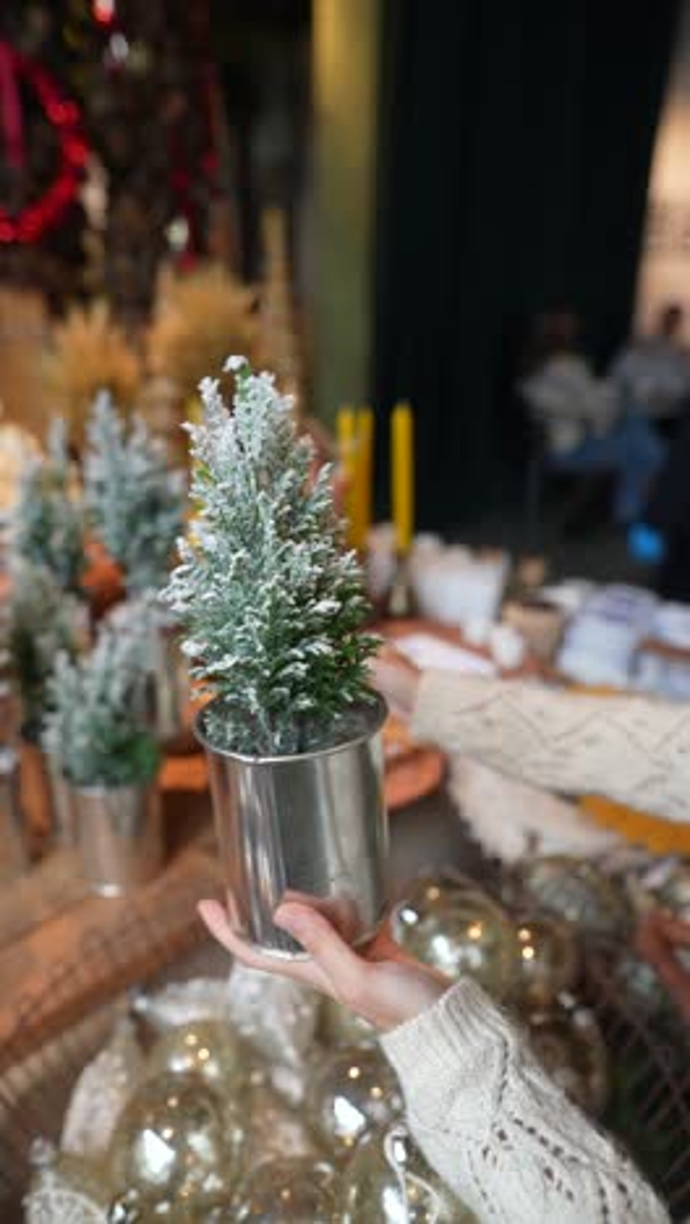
<question>How far do you reckon the gold ornament ball at column 176, row 1146 is from the spot at column 176, row 1008? A rough figure will do.</question>
<answer>Approximately 6 inches.</answer>
<question>How far do you reckon the yellow candle at column 403, row 477 is from the miniature potted tree at column 280, row 668? A rough figure will do.</question>
<answer>Approximately 28 inches.</answer>
<question>How far do you reckon the spot at column 260, row 453 is from the spot at column 521, row 961? A rough figure will do.</question>
<answer>Approximately 19 inches.</answer>
<question>I want to know how far the gold ornament ball at column 176, row 1146 is from the camera. A rough figure will do.</question>
<answer>Approximately 31 inches.</answer>
<question>Say whether the miniature potted tree at column 280, row 668 is located less than 50 inches from the camera that shot this. True or false?</question>
<answer>True.</answer>
<question>So how far away from us is the yellow candle at column 403, row 477 in this picture? A rough figure will do.</question>
<answer>Approximately 52 inches.</answer>
<question>The spot at column 260, row 453 and the spot at column 150, row 908: which is further from the camera?</question>
<answer>The spot at column 150, row 908.</answer>
<question>Estimate the distance from the camera to the spot at column 521, row 961. A rough figure will do.</question>
<answer>Approximately 36 inches.</answer>
